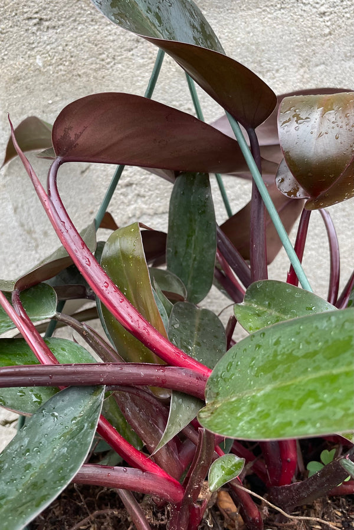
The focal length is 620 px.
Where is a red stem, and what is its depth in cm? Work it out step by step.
Location: (99, 273)
Endpoints: (9, 118), (207, 376)
Apparent size = sqrt((207 - 9)^2 + (376 - 118)^2) = 325 px
True size: about 25.7 cm
Depth = focal length * true size / apparent size = 620 * 25.7 / 325 = 49.0 cm
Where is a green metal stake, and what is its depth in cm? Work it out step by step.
Location: (270, 205)
Endpoints: (228, 113), (307, 290)
Apparent size = sqrt((307 - 228)^2 + (290 - 113)^2) = 194 px
True size: about 15.8 cm
Depth = focal length * true size / apparent size = 620 * 15.8 / 194 = 50.5 cm
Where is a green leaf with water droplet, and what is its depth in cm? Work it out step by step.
Location: (200, 348)
Endpoints: (155, 451), (201, 309)
Apparent size = sqrt((201 - 155)^2 + (451 - 309)^2) = 149 px
True size: about 13.5 cm
Depth = focal length * true size / apparent size = 620 * 13.5 / 149 = 56.2 cm
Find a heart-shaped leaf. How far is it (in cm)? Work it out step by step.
Location: (141, 135)
Endpoints: (54, 122), (240, 152)
Apparent size = sqrt((240 - 54)^2 + (152 - 122)^2) = 188 px
True size: about 16.6 cm
Depth = focal length * true size / apparent size = 620 * 16.6 / 188 = 54.7 cm
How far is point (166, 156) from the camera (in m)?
0.582
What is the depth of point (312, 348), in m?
0.383
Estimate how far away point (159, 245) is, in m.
0.727
